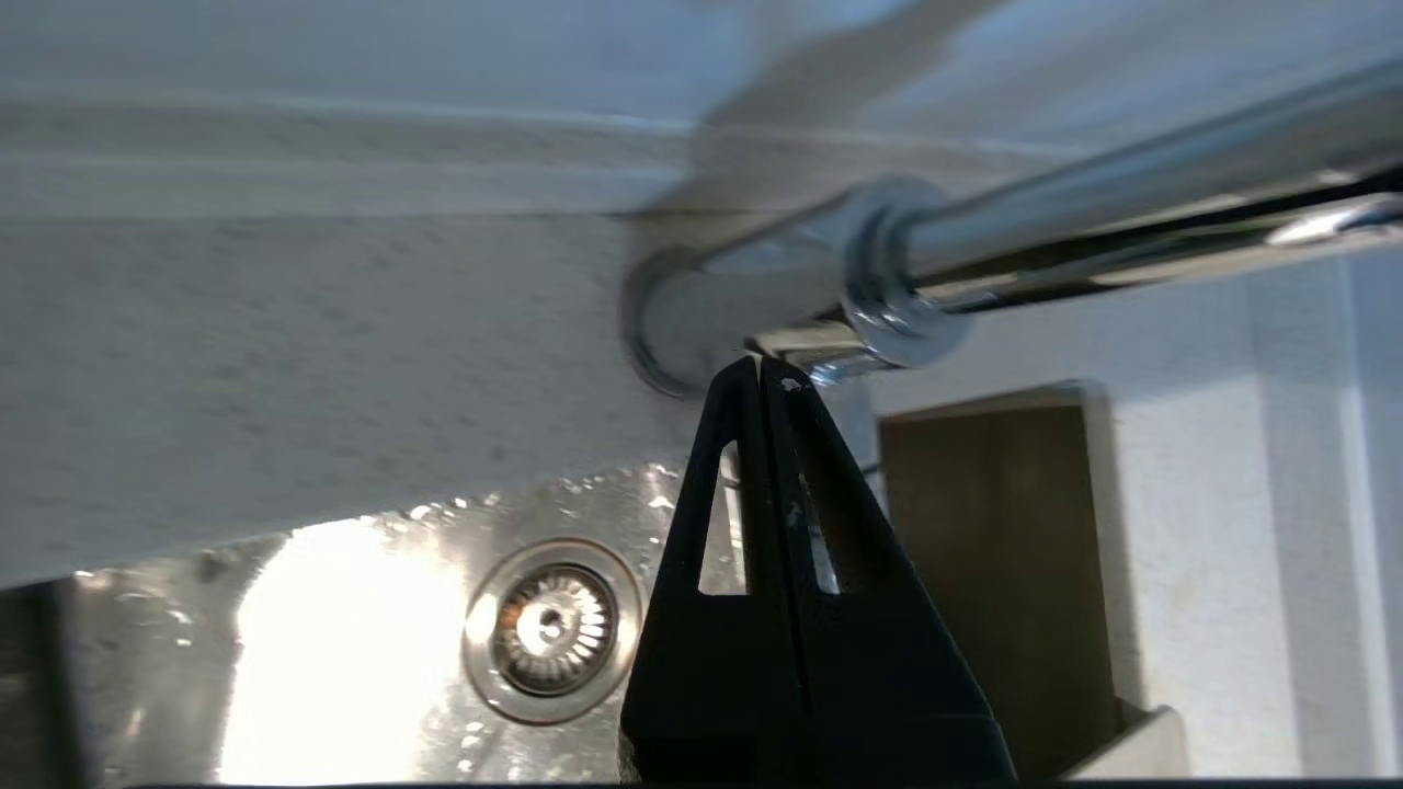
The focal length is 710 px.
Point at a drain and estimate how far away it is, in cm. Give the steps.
Position in the image: (552, 612)
Edges: (528, 723), (573, 540)
Size in the image = sqrt((573 - 528)^2 + (723 - 540)^2) = 188 px
Physical size ≈ 11.9 cm
Distance from the camera = focal length * physical size / size in the image = 710 * 11.9 / 188 = 44.9 cm
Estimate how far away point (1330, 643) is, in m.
0.427
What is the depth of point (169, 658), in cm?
38.8
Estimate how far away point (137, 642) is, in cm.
38.2
